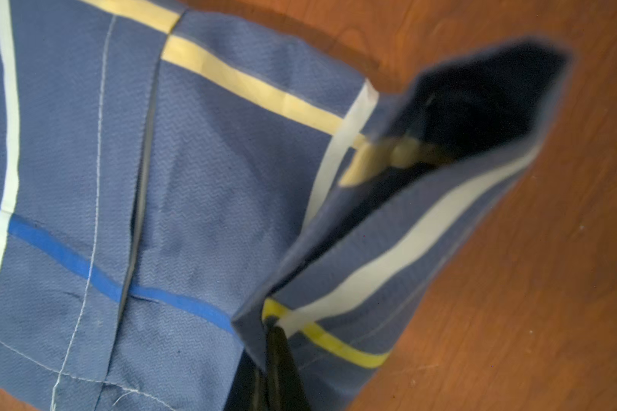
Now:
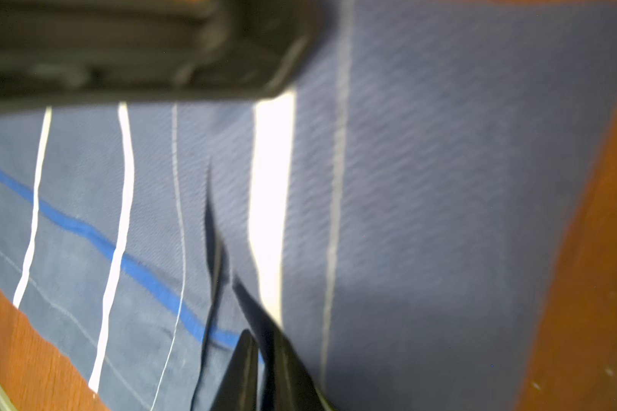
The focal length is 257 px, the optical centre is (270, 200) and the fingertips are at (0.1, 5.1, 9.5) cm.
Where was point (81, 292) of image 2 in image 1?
out of view
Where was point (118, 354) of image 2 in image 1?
[10, 326]
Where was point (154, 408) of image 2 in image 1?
[64, 370]
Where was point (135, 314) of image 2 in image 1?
[33, 281]
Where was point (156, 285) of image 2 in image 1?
[60, 249]
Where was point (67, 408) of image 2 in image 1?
out of view
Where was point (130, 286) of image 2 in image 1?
[25, 252]
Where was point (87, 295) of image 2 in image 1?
out of view
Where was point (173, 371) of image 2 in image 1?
[86, 332]
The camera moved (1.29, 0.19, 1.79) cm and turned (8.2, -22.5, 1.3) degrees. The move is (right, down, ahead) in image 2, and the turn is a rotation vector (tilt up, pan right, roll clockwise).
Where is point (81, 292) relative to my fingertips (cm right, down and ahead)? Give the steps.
In image 1: out of view, so can't triangulate
Depth by eye ≈ 16.3 cm
Right of the camera ≈ -12.1 cm
Down from the camera ≈ 5.4 cm
Offset = (right, down, depth) − fingertips = (-12.1, 5.4, 16.3) − (0.1, 5.1, 9.5) = (-12.2, 0.3, 6.8) cm
Between the fingers? no
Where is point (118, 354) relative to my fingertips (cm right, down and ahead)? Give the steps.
In image 1: (10, 326)
Lens distortion: small
With the camera's turn undone = (10, 326) rotated by (-8.2, 22.5, -1.3) degrees = (154, 340)
Shift in x = 154 − 118 = 36 px
Pixels from centre = 154 − 270 = -116 px
Depth = (focal length × move right − pixels from centre × move ahead) / shift = (257 × 1.29 − (-116) × 1.79) / 36 = (331.53 − (-207.64)) / 36 = 539.17 / 36 = 15.0 cm
Right of the camera ≈ -8.9 cm
Down from the camera ≈ 8.4 cm
Offset = (right, down, depth) − fingertips = (-8.9, 8.4, 15.0) − (0.1, 5.1, 9.5) = (-9.0, 3.3, 5.5) cm
Between the fingers? no
